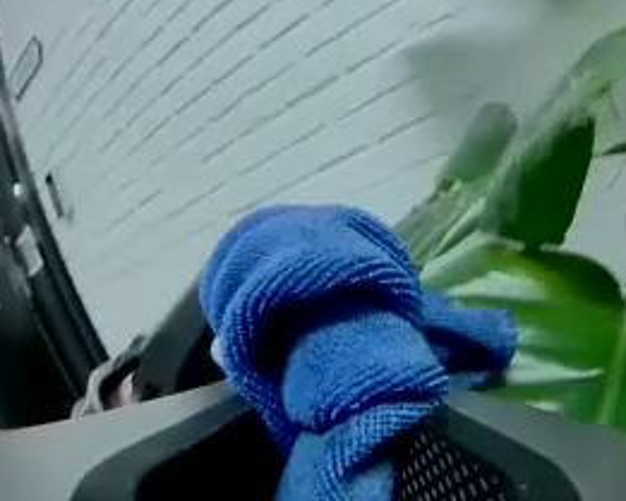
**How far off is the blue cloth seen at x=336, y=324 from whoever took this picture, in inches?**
3.3 in

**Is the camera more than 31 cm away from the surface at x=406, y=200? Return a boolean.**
True

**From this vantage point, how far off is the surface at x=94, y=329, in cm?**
125.9 cm

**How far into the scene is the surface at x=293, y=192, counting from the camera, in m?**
0.716 m

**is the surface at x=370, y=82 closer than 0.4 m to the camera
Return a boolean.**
False

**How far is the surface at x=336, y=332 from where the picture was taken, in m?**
0.083 m

